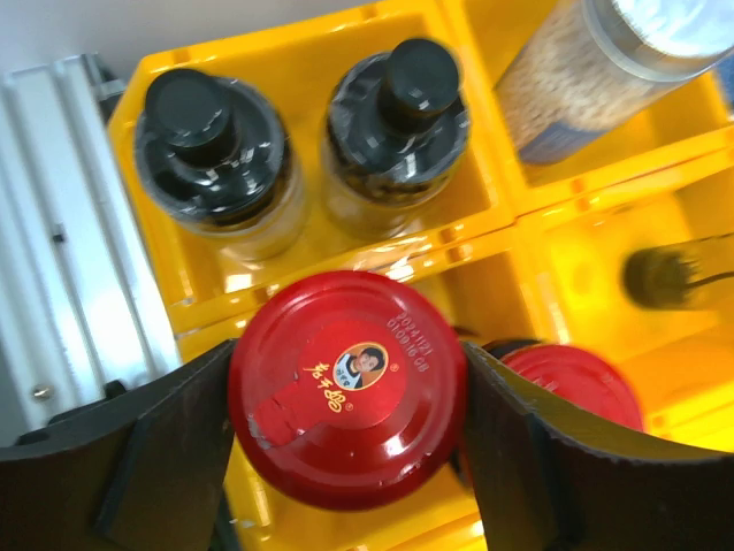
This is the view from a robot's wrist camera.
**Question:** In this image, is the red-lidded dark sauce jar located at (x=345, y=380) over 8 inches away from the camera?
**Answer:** No

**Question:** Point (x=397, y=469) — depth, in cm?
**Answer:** 10.9 centimetres

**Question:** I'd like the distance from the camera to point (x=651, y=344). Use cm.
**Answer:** 29.2 centimetres

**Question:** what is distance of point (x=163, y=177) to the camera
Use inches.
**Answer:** 6.3 inches

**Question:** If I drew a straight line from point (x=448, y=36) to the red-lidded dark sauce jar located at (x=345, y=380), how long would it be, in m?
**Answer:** 0.178 metres

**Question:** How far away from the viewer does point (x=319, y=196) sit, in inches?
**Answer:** 10.8 inches

